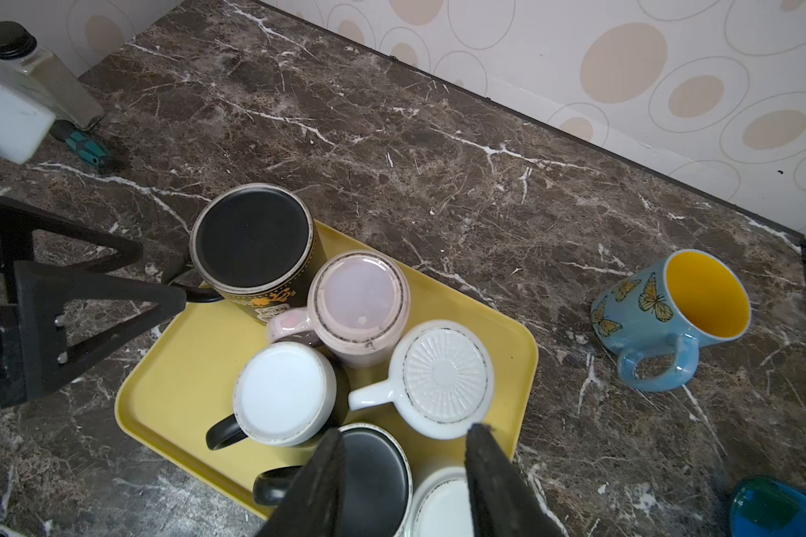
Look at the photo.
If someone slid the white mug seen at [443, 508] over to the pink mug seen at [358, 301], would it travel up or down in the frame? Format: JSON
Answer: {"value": "up"}
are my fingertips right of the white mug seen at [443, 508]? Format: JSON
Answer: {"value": false}
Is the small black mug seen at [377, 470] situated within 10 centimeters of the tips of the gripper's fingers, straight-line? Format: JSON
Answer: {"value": false}
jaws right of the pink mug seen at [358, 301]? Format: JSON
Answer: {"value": true}
